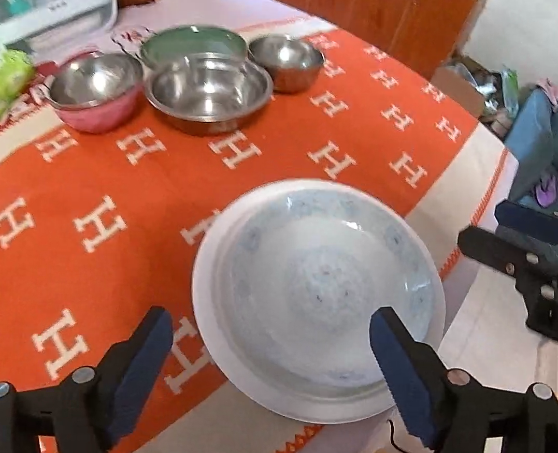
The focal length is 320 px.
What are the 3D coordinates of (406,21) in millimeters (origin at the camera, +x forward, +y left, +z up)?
(1447, -743, 1173)

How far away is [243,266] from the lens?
0.260 meters

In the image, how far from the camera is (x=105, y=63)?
1.056 ft

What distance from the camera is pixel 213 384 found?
0.699 ft

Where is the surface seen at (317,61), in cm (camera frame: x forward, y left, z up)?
(40.7, -5.6, 23.3)

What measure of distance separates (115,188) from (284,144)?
19.5cm

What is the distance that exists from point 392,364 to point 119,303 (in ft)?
0.720

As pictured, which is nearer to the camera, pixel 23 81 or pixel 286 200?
pixel 286 200

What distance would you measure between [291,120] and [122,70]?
226 mm

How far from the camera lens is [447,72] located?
1325mm

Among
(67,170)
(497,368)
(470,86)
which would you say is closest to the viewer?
(67,170)

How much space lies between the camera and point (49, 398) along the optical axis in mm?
59

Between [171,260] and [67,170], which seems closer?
[171,260]

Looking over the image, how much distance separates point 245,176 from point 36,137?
283 millimetres

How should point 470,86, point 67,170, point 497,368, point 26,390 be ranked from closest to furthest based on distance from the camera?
point 26,390
point 67,170
point 497,368
point 470,86

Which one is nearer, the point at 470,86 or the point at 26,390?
the point at 26,390

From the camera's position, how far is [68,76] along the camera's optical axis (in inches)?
11.51

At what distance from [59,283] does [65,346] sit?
57 millimetres

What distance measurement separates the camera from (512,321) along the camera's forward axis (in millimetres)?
1156

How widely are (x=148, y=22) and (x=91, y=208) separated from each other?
0.482 meters

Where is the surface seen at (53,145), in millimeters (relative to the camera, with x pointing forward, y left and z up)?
(306, 271, 100)

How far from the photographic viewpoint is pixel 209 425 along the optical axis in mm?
195

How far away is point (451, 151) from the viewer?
1.409 feet
